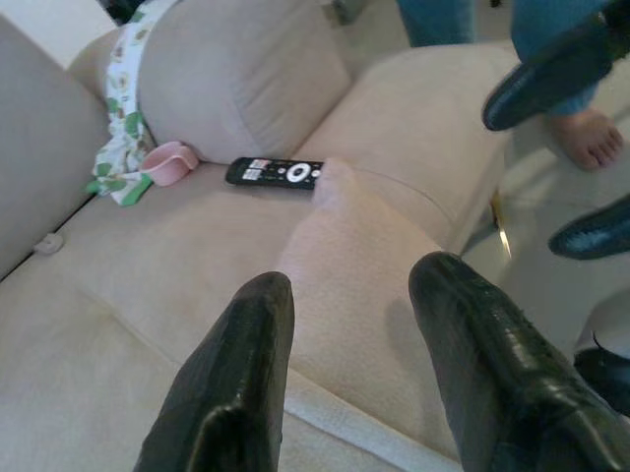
Let me know the depth of pixel 155,93.
(1) 61.6cm
(2) 99.7cm
(3) 38.1cm
(4) 161.3cm
Answer:
1
Pixel 182,280 nearer to the lens than pixel 472,32?
(1) Yes
(2) No
Answer:
1
Need depth of pixel 164,320 from the camera.
(1) 179.6cm
(2) 43.2cm
(3) 88.1cm
Answer:
2
